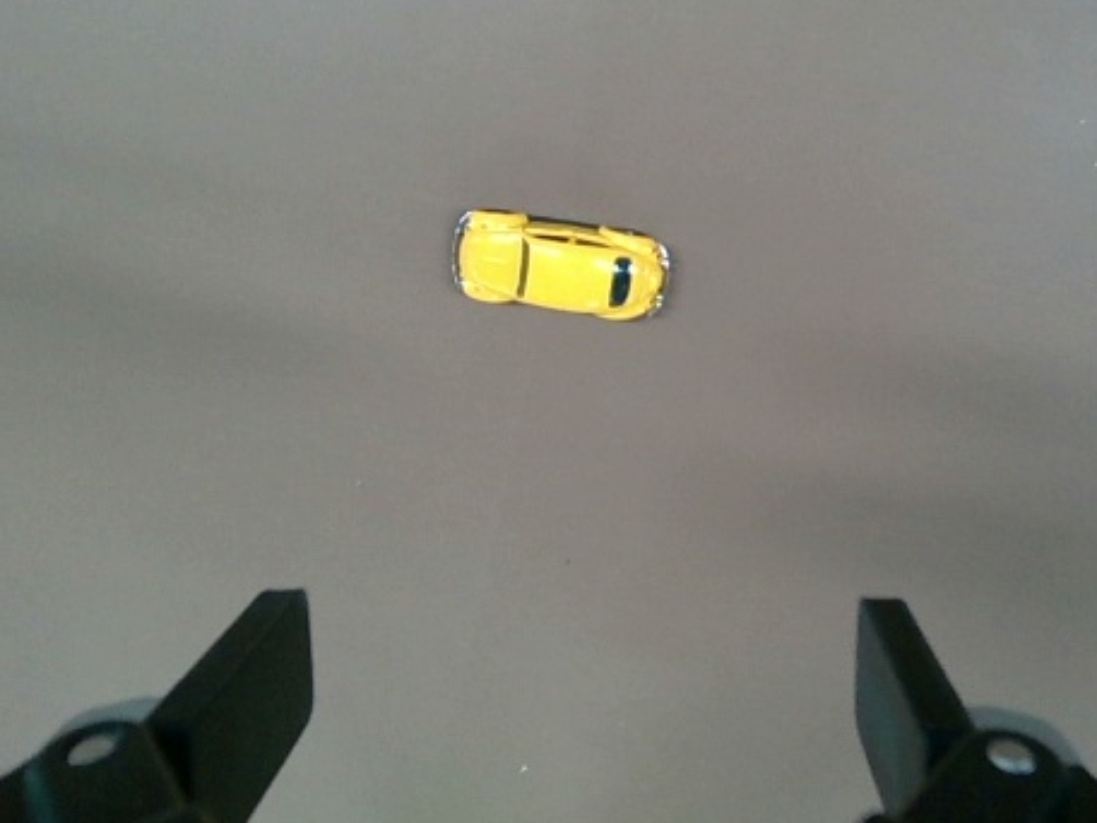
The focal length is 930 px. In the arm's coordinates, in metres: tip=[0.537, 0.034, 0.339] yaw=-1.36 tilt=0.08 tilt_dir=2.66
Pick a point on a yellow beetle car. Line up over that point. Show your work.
Yellow beetle car: at (607, 273)
Going straight down, the gripper lands at: (659, 281)
Gap right in the picture: about -0.025 m
Gap up in the picture: about 0.007 m
Picture right, in the arm's axes = (cos(yaw), sin(yaw)) = (cos(-1.36), sin(-1.36)) = (0.209, -0.978)
Picture up, in the arm's axes = (-sin(yaw), cos(yaw)) = (0.978, 0.209)
Move = gap right * picture right + gap up * picture up = -0.025 * (0.209, -0.978) + 0.007 * (0.978, 0.209) = (0.002, 0.026) m
New position = tip + move = (0.537, 0.034) + (0.002, 0.026) = (0.539, 0.060) m
Length of the move = sqrt(0.002^2 + 0.026^2) = 0.026 m
Lined up before moving (within 0.02 m)? 0.026 >= 0.02, so no
